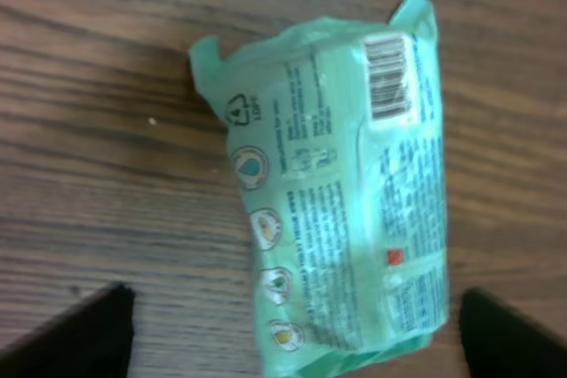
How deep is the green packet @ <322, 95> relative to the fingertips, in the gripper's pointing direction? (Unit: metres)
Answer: About 0.037 m
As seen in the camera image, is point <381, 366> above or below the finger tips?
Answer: Below
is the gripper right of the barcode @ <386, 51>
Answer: No
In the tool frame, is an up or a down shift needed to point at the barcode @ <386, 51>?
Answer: Up
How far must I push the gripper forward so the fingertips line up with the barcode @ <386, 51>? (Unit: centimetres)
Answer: About 4.6 cm
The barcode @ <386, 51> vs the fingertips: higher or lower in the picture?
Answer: Higher
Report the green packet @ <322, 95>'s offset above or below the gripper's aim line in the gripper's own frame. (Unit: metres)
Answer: Up: 0.044 m
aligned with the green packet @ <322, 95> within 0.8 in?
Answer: No
